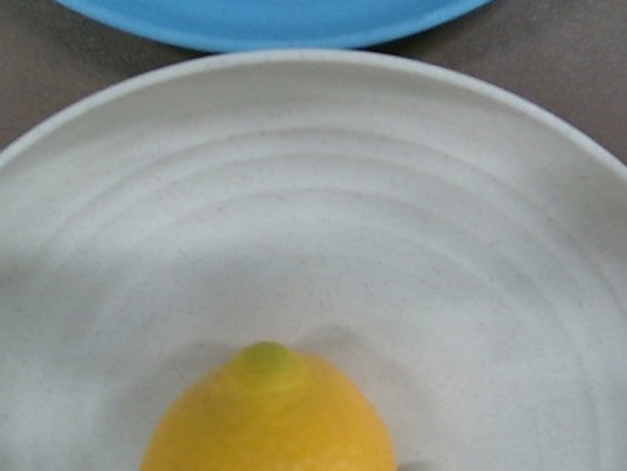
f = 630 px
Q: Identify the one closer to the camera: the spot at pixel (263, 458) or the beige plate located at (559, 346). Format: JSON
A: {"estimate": "spot at pixel (263, 458)"}
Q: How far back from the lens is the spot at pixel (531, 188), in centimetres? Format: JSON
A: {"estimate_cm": 14.7}
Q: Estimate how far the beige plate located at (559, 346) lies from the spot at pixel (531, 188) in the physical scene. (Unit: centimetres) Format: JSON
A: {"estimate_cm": 4.2}
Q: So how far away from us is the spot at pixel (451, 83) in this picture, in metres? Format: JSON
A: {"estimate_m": 0.135}
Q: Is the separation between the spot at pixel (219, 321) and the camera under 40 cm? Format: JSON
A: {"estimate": true}
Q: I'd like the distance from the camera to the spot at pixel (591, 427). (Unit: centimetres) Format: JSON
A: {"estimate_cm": 15.8}
